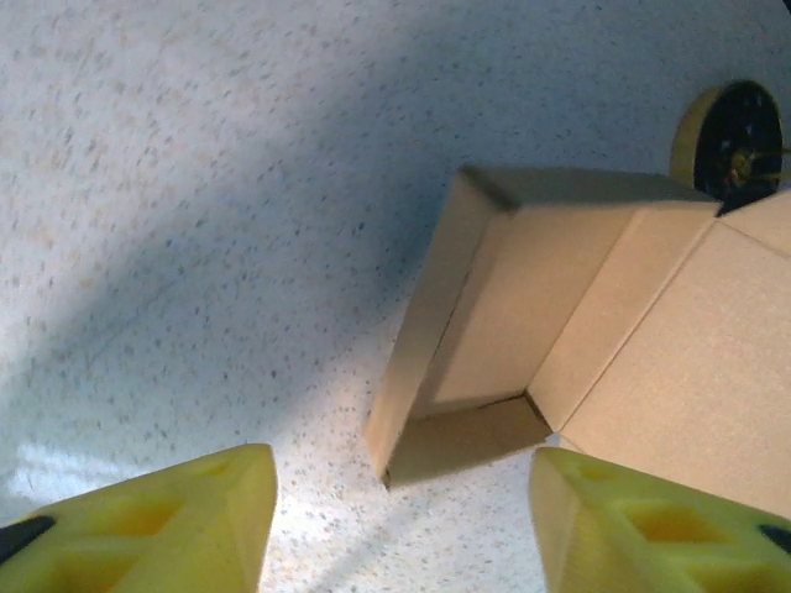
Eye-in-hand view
The box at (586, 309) lies roughly 26.9 centimetres from the fingertips.
